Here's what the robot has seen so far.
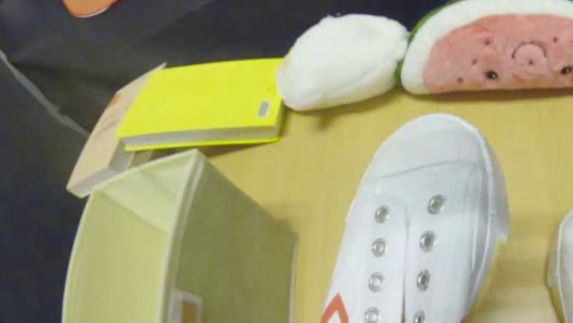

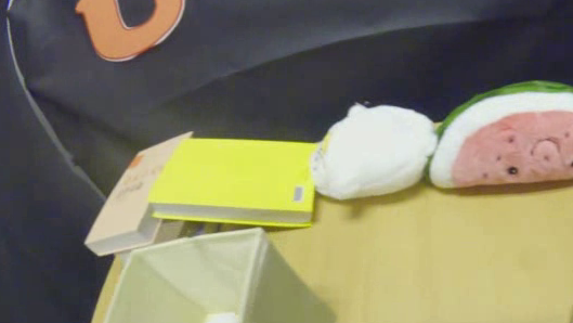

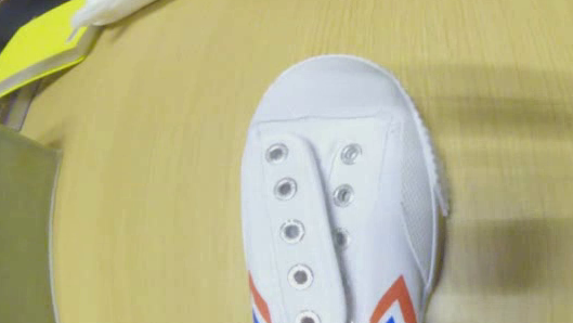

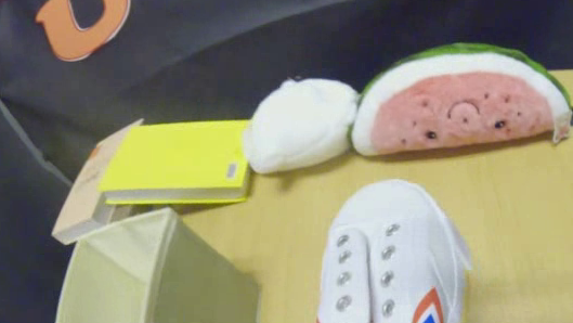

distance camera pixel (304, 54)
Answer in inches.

26.0 in

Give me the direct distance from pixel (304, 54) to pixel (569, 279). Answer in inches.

24.1 in

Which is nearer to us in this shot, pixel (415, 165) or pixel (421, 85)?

Pixel (421, 85)

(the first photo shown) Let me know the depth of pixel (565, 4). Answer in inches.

10.2 in

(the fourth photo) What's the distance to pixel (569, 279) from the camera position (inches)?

9.2 in

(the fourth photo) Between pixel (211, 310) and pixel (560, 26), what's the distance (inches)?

30.9 in

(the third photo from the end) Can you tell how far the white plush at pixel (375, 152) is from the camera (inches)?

17.3 in

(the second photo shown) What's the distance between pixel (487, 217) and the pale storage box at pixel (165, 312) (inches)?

17.5 in

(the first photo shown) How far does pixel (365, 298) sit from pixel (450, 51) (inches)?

12.8 in

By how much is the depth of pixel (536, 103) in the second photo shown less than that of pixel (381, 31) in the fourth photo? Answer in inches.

10.4 in

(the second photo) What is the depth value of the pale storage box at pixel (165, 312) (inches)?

15.3 in

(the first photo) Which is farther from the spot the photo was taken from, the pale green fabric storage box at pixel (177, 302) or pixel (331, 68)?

Pixel (331, 68)

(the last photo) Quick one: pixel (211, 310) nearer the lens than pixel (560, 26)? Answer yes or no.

Yes

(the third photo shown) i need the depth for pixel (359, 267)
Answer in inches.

5.0 in

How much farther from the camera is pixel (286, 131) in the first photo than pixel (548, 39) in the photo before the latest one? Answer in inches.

13.6 in

